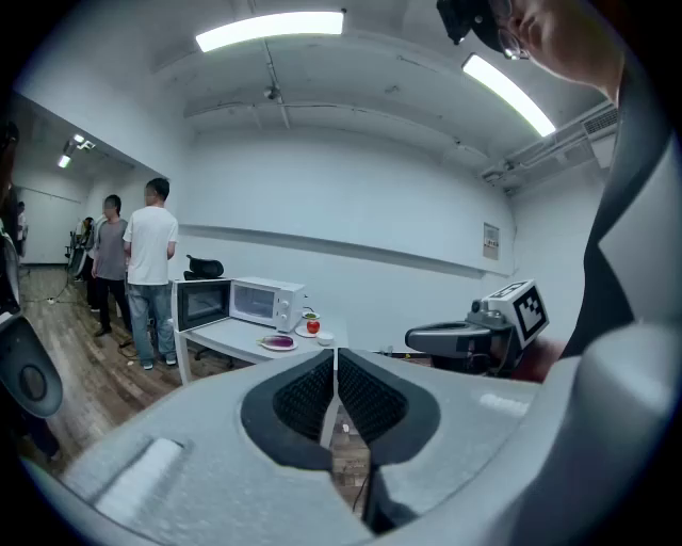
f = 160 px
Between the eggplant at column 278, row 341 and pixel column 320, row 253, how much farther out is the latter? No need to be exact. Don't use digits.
one hundred thirty centimetres

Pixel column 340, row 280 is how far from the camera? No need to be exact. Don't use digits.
two hundred three centimetres

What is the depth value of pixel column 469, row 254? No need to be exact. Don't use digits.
two hundred two centimetres

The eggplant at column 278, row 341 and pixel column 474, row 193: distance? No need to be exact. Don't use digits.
three hundred twenty-six centimetres

